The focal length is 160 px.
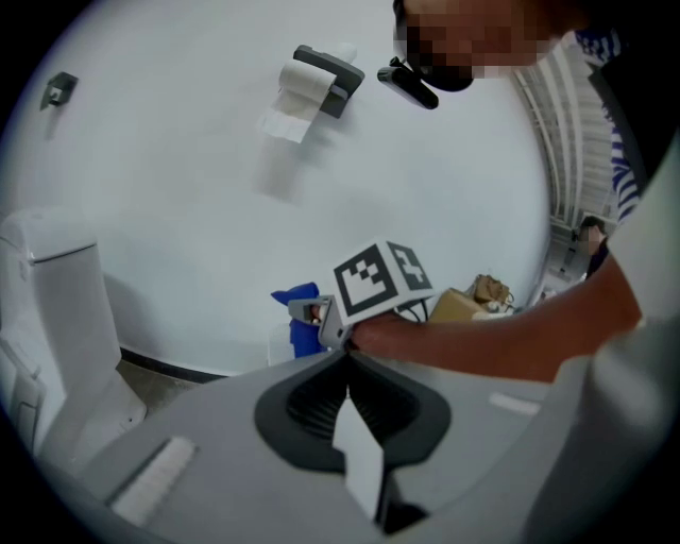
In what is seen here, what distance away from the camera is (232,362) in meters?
0.479

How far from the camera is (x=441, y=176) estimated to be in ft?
1.616

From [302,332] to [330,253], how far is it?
27.9 centimetres

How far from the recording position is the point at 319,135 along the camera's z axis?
1.096 ft

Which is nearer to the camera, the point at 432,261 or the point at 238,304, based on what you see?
the point at 238,304

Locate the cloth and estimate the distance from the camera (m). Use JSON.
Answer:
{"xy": [305, 341], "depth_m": 0.222}

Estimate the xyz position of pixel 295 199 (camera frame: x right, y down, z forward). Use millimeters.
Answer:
(-123, -184, 378)

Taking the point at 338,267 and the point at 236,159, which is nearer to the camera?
the point at 338,267

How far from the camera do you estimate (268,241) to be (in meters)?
0.392

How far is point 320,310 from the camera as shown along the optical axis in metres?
0.182

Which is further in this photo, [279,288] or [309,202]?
[279,288]

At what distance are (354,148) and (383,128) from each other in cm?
12.2

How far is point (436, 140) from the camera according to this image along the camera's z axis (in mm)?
431

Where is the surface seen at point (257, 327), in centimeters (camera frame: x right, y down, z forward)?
(-28.0, 18.4, 46.6)

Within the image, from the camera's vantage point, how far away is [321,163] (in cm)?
36.4

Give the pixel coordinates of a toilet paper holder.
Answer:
(320, 79)

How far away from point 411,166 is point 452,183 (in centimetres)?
22.3

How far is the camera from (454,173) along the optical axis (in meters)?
0.506

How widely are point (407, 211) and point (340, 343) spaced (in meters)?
0.494
